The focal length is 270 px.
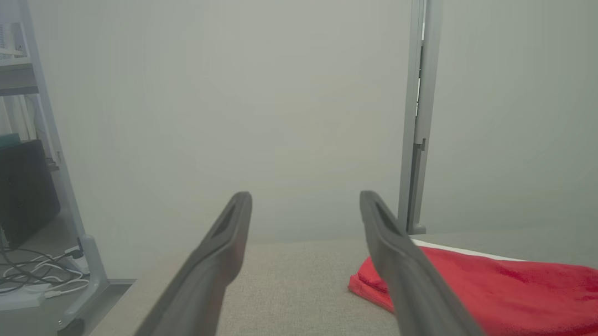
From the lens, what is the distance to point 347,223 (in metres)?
0.846

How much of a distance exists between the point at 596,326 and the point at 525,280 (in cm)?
9.3

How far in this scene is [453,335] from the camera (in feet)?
0.163

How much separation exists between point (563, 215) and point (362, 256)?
822 millimetres

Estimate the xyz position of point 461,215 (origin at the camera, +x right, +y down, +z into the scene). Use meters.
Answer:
(0.510, 0.150, 0.822)

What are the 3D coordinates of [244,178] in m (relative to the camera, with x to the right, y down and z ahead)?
(-0.162, 0.030, 0.827)

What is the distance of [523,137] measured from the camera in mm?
747

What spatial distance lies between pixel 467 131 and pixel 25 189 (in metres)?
2.224

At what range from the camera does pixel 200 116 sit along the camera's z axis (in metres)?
0.788

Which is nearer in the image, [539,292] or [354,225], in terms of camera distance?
[539,292]

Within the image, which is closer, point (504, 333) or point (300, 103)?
point (504, 333)

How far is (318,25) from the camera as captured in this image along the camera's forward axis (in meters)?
0.699

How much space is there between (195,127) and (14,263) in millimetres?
1183

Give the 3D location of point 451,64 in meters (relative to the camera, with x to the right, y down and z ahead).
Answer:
(0.405, -0.276, 0.705)

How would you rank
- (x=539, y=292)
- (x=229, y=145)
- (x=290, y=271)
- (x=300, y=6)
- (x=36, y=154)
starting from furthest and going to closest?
(x=36, y=154)
(x=229, y=145)
(x=300, y=6)
(x=290, y=271)
(x=539, y=292)

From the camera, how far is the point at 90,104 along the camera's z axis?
31.38 inches

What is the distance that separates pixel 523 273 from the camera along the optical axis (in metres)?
0.314

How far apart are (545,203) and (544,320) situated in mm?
773

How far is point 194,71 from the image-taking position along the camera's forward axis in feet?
2.480

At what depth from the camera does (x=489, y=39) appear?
68.0cm

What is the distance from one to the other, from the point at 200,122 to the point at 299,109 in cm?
28.6

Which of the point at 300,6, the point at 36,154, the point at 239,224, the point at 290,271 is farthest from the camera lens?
the point at 36,154

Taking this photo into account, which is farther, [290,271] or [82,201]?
[82,201]
